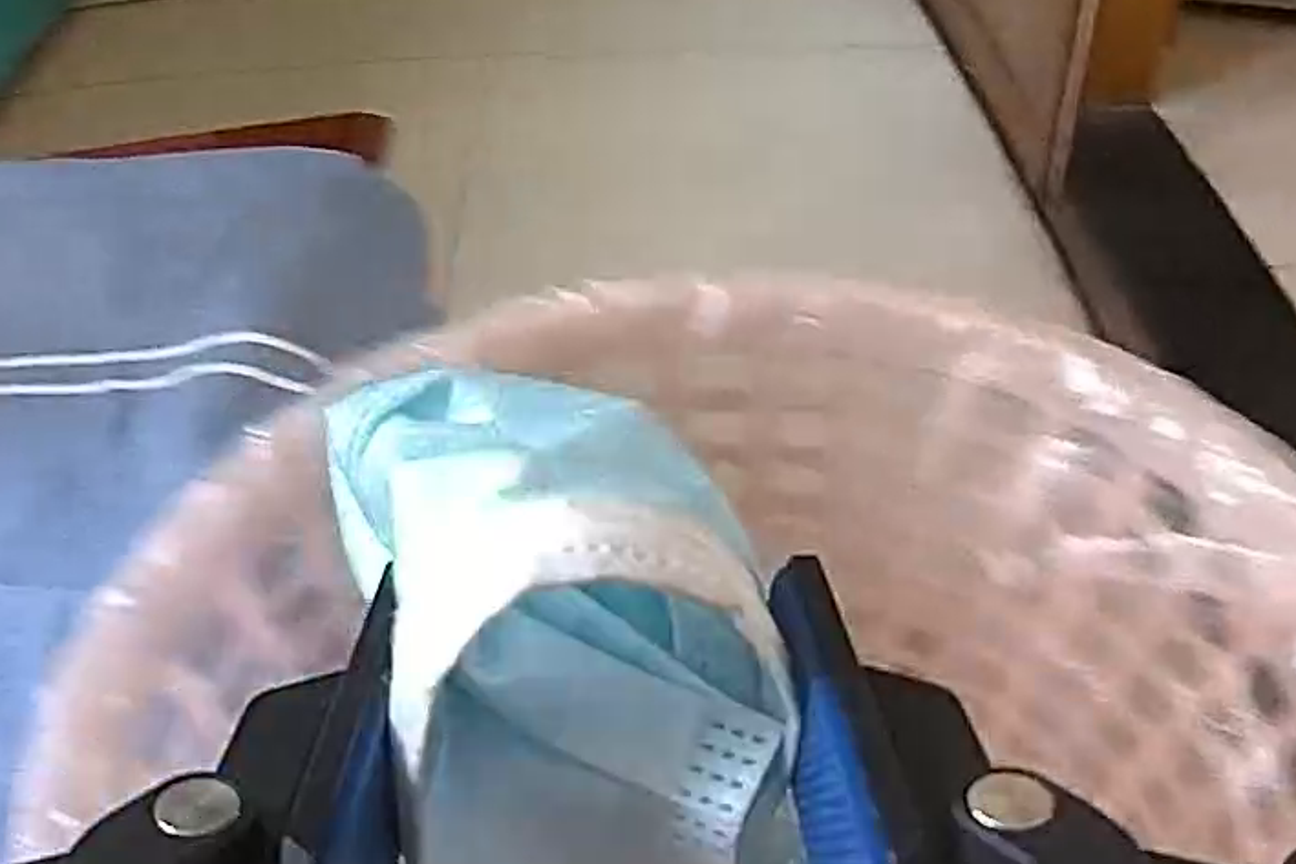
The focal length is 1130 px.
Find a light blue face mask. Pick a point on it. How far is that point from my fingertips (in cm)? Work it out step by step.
Where the fingertips would meet: at (621, 618), depth ~ 12.9 cm
Light blue face mask: at (589, 669), depth ~ 10.1 cm
Forward = object depth - fingertip depth = 10.1 - 12.9 = -2.8 cm
Right of the fingertips ~ -0.3 cm
Down from the fingertips ~ -0.3 cm
Straight-line distance = sqrt(forward**2 + right**2 + down**2) = sqrt((-2.8)**2 + (-0.3)**2 + (-0.3)**2) = 2.8 cm
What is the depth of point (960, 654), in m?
0.312
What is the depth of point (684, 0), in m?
1.539
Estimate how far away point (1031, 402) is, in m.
0.267
